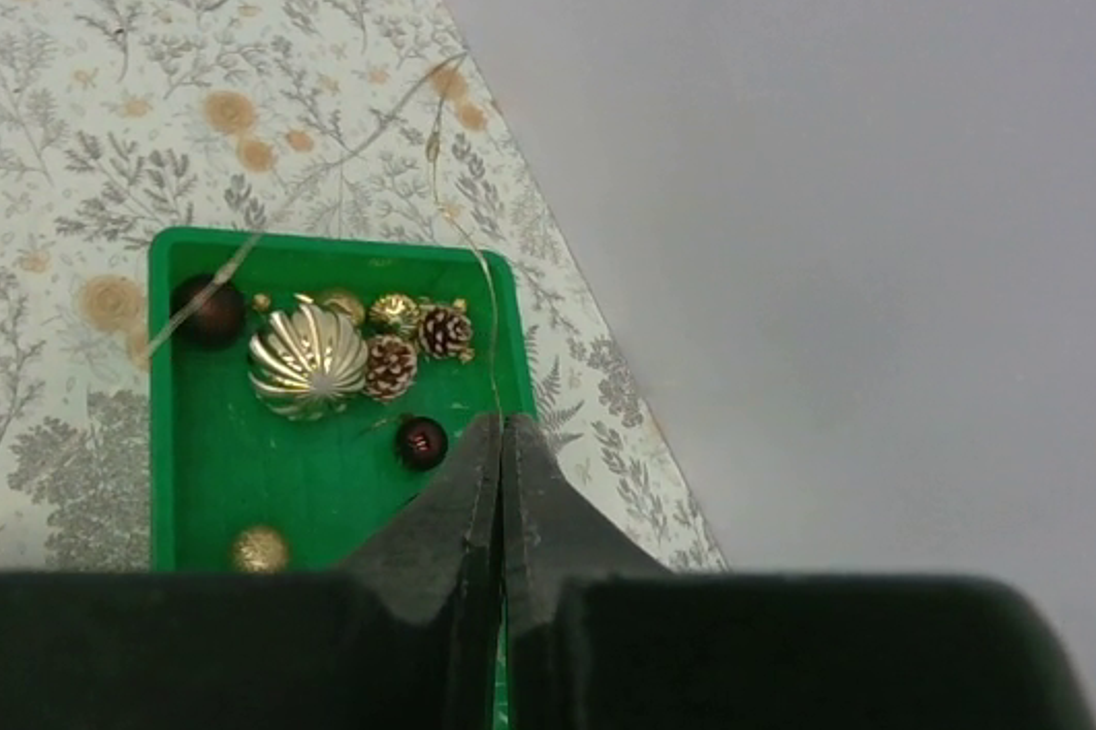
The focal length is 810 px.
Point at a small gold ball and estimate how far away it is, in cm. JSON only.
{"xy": [259, 549], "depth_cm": 46.6}
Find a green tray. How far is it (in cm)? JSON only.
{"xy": [236, 467], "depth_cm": 51.4}
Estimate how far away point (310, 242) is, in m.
0.535
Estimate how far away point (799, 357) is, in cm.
54.5
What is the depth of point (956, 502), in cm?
48.0
